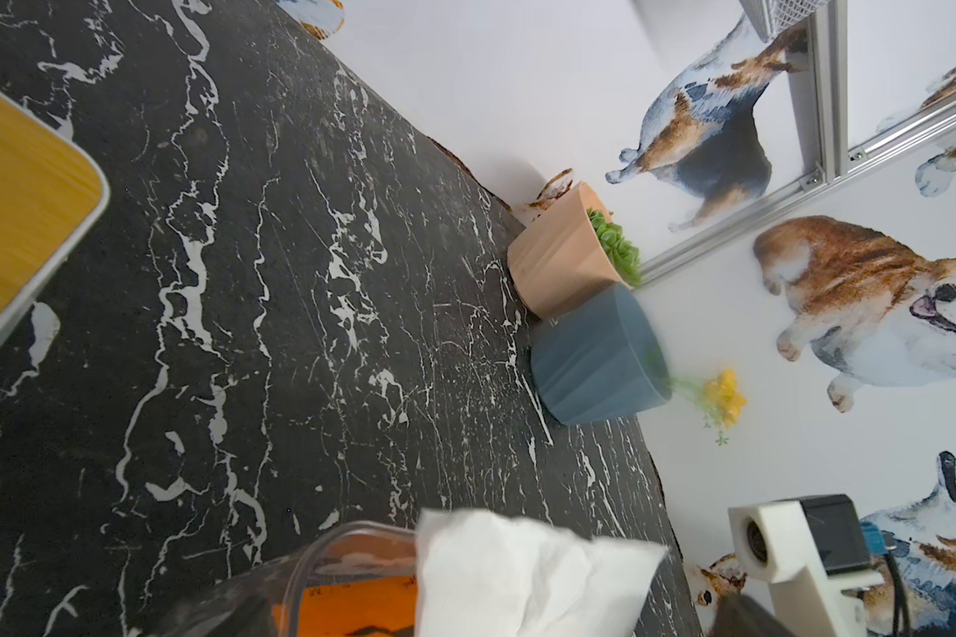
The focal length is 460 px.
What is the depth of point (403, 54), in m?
0.480
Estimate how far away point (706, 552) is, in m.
0.733
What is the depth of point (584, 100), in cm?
57.0
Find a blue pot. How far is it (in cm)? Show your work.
Pixel: (595, 356)
Edge pixels: (573, 311), (620, 416)
Apparent size = √((620 - 573)² + (416 - 311)²) = 115 px
Physical size ≈ 11.8 cm
Distance from the camera = focal length × physical size / apparent size = 460 × 11.8 / 115 = 47.2 cm
